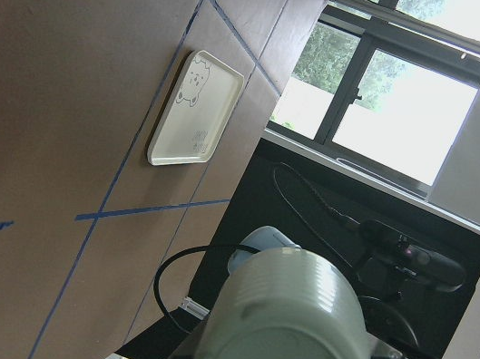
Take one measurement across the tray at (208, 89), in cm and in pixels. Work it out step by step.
Actual size ≈ 22.3 cm
Edge pixels: (175, 163), (220, 61)
Apparent size = √((220 - 175)² + (163 - 61)²) = 111 px
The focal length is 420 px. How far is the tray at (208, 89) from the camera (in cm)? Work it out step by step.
Depth = focal length × actual size / apparent size = 420 × 22.3 / 111 = 84.4 cm
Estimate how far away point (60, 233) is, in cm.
59.5
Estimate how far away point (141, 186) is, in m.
0.77
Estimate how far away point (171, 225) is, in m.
1.00
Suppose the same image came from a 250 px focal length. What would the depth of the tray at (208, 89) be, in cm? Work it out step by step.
Depth = focal length × actual size / apparent size = 250 × 22.3 / 111 = 50.2 cm
